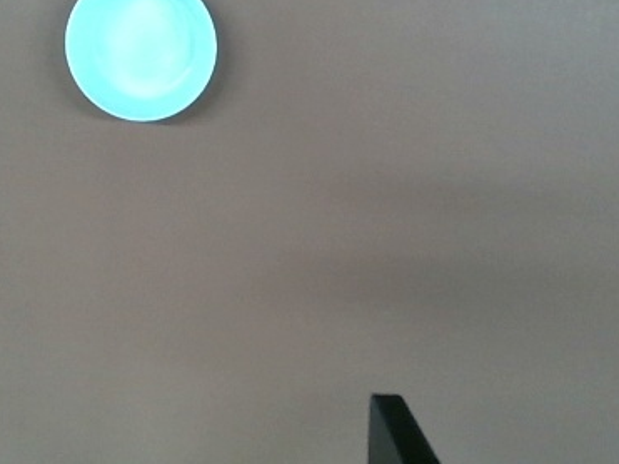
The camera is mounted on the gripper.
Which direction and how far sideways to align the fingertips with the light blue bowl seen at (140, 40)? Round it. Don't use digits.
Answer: Left by six centimetres
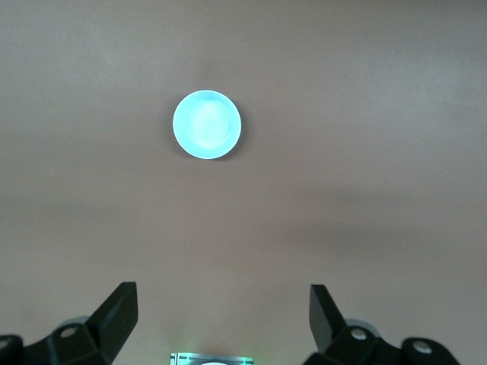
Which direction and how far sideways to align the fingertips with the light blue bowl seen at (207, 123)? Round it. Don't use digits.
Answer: Left by six centimetres
